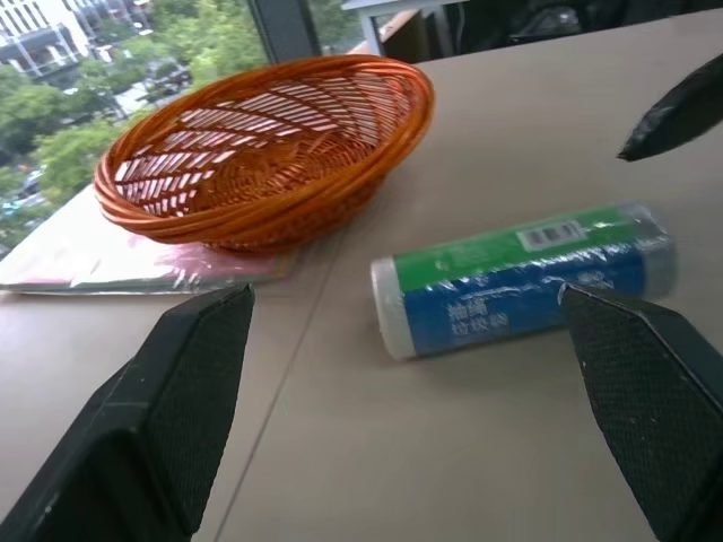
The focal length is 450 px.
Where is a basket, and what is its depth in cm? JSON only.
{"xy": [264, 158], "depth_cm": 42.9}
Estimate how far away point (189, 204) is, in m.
0.391
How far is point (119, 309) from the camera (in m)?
0.345
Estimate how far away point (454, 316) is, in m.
0.213
